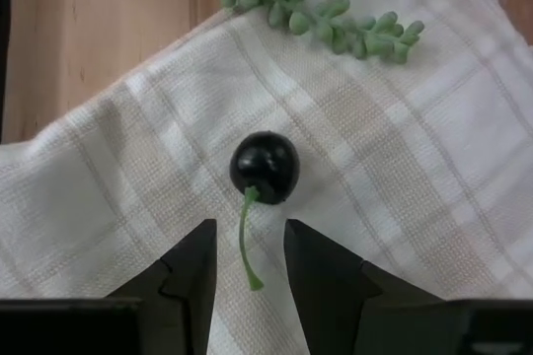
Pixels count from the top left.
<question>The gripper needs to line up with the white checked cloth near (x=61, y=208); what side-to-side move does that take?</question>
<answer>To line the gripper up with the white checked cloth, it needs to move 6.8 cm left.</answer>
<question>How should I move — left/right, up/down — so the gripper aims at the small black round fruit?</question>
<answer>The sideways and vertical offset from the gripper's axis to the small black round fruit is 0.3 cm right and 2.6 cm up.</answer>
<question>what correction lines the end effector up with the green stem near (x=252, y=193)? horizontal and vertical</question>
<answer>Lining up the fingers on the green stem near (x=252, y=193) means moving them 0.2 cm left and 1.4 cm up.</answer>
